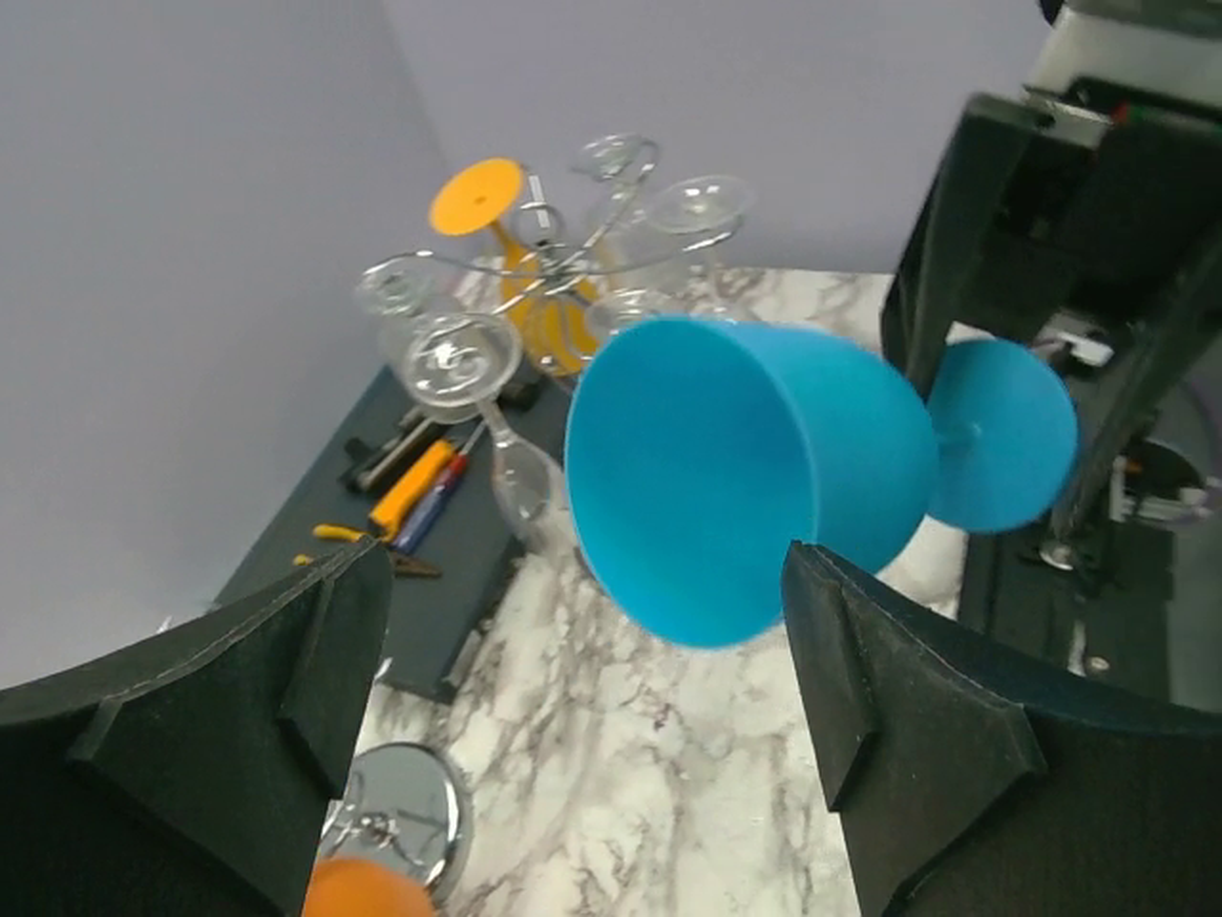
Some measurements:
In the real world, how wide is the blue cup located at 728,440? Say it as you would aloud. four inches
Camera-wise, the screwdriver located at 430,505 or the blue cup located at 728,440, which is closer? the blue cup
